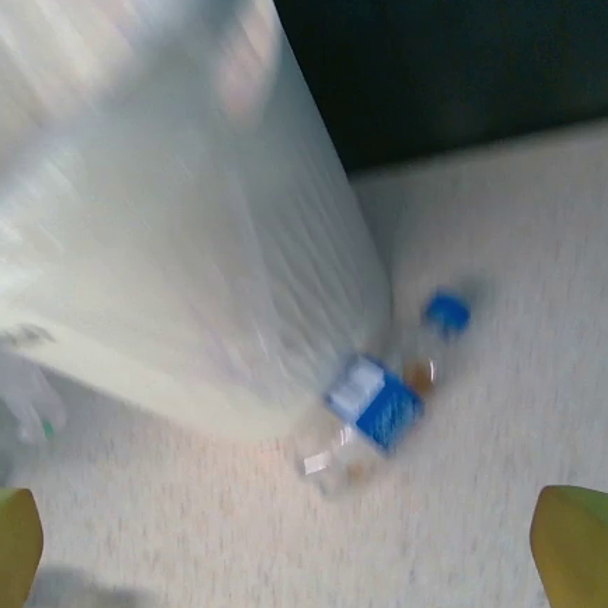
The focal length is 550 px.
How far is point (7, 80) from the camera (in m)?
0.373
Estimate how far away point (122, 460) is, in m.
0.492
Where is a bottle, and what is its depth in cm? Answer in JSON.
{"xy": [376, 401], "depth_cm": 34.6}
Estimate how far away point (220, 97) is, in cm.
20.8
